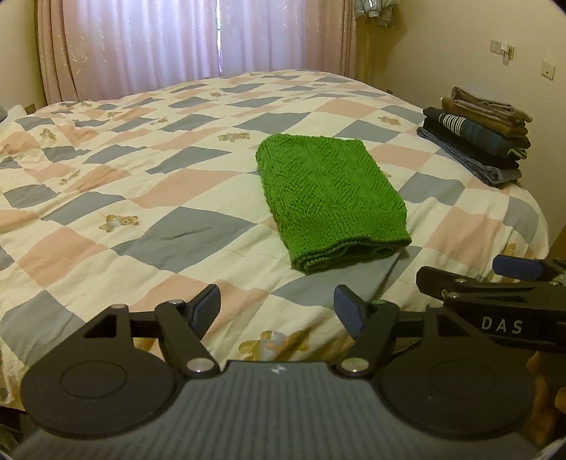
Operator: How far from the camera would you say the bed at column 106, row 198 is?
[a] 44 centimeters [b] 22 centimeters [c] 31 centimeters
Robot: [a] 44 centimeters
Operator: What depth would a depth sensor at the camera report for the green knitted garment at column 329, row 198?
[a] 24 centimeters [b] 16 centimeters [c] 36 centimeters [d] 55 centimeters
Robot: [c] 36 centimeters
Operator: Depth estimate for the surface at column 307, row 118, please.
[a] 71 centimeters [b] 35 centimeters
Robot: [a] 71 centimeters
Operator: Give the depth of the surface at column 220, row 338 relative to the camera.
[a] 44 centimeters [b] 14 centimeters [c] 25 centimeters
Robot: [c] 25 centimeters
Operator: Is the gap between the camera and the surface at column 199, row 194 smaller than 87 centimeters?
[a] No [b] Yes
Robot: [b] Yes
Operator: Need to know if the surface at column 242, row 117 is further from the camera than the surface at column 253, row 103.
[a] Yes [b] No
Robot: [b] No
